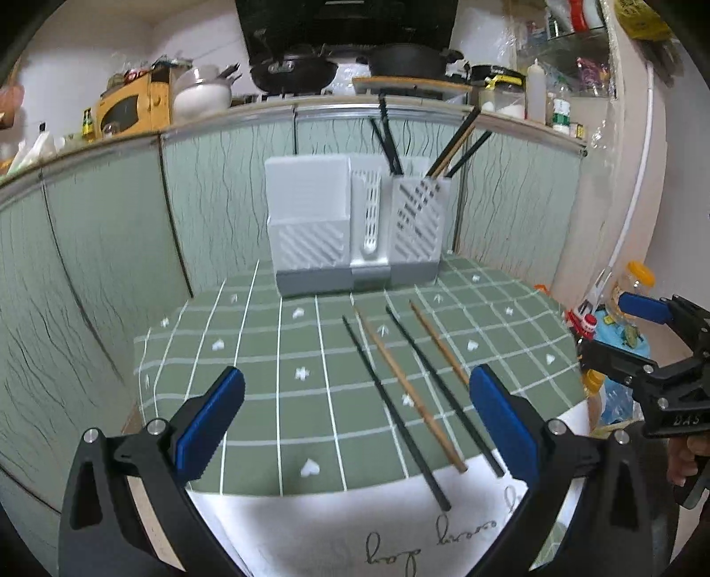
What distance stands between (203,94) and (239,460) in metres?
0.848

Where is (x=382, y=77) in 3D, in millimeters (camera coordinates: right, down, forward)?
(86, -675, 649)

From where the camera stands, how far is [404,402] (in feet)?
0.765

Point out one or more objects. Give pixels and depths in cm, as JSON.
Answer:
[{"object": "green checked cloth", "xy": [275, 354], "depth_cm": 28.1}, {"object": "white utensil holder", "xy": [355, 231], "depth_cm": 34.5}, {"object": "wooden chopstick", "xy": [408, 390], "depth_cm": 24.1}, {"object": "dark chopstick", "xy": [390, 403], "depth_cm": 23.1}]

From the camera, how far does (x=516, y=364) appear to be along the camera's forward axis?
0.875ft

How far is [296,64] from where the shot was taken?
624mm

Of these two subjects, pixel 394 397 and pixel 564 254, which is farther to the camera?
pixel 564 254

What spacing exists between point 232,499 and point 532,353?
1.135 ft

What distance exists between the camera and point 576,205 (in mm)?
643

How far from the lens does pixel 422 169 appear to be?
0.381m

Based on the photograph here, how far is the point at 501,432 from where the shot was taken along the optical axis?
7.7cm

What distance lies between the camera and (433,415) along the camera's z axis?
0.221 metres

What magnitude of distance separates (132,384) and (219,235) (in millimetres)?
532

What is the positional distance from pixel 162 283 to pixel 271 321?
652 mm

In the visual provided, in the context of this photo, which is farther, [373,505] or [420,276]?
[420,276]

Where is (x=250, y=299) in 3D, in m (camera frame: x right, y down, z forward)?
(-0.149, 0.007, 0.368)

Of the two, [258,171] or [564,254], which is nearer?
[258,171]

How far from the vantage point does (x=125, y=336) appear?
1.774ft
